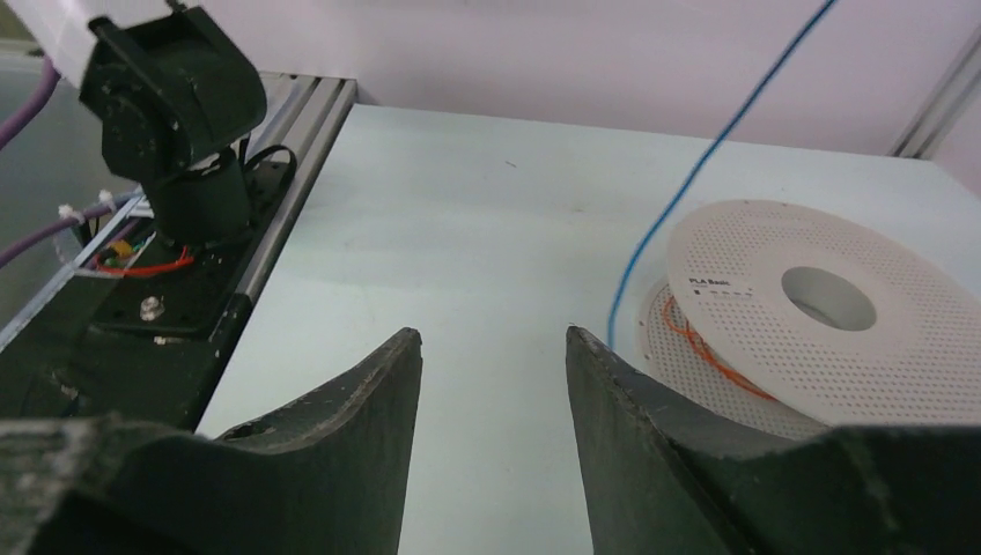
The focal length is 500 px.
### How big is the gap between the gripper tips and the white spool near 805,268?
0.265m.

